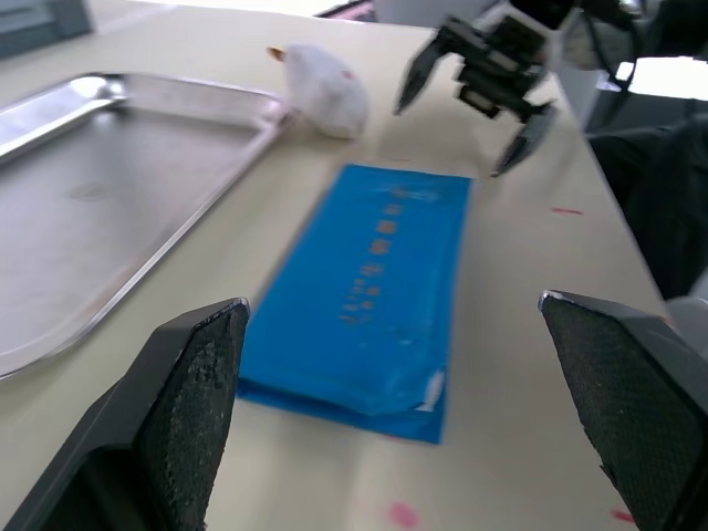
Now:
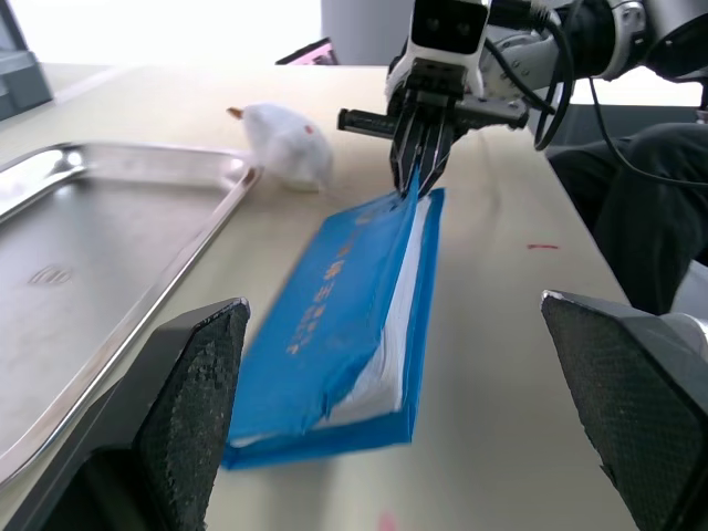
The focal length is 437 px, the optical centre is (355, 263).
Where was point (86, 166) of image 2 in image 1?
[127, 95]
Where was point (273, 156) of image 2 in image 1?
[310, 98]
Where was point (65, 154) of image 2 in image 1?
[108, 81]
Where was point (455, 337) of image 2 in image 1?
[471, 285]
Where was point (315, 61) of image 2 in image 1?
[356, 18]
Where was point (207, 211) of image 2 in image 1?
[240, 148]
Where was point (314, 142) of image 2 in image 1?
[352, 88]
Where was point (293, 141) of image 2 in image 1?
[332, 84]
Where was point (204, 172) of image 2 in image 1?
[240, 110]
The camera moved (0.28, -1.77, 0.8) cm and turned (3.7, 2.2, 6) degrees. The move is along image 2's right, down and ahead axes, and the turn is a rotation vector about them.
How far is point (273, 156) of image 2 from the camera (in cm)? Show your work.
In image 1: (310, 98)
Lens distortion: small
Without the rotation = (310, 98) rotated by (-3.7, -2.2, -6) degrees = (279, 135)
Parallax in y = 135 - 156 = -21 px
Pixels from centre = 135 - 263 = -128 px
Depth = (focal length * move down - pixels from centre * move ahead) / parallax = (437 * (-1.77) - (-128) * 0.8) / (-21) = (-773.49 - (-102.4)) / (-21) = -671.09 / (-21) = 32.0 cm
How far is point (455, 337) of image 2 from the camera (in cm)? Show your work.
In image 1: (471, 285)
Lens distortion: small
Without the rotation = (471, 285) rotated by (-3.7, -2.2, -6) degrees = (457, 302)
Parallax in y = 302 - 337 = -35 px
Pixels from centre = 302 - 263 = 39 px
Depth = (focal length * move down - pixels from centre * move ahead) / parallax = (437 * (-1.77) - 39 * 0.8) / (-35) = (-773.49 - 31.2) / (-35) = -804.69 / (-35) = 23.0 cm
